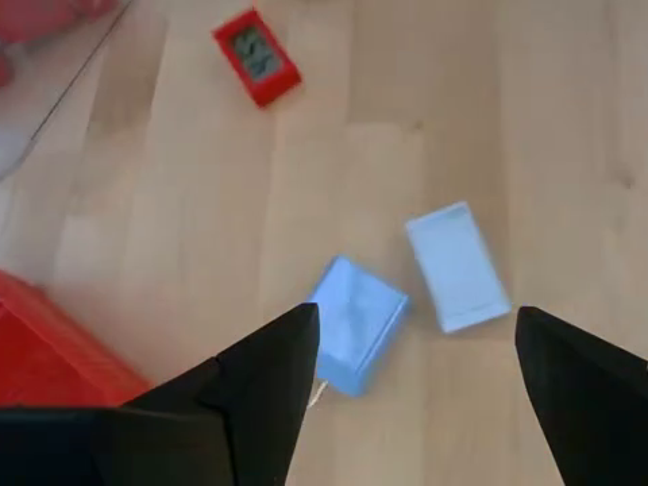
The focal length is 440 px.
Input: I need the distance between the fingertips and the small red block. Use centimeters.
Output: 24.5 centimeters
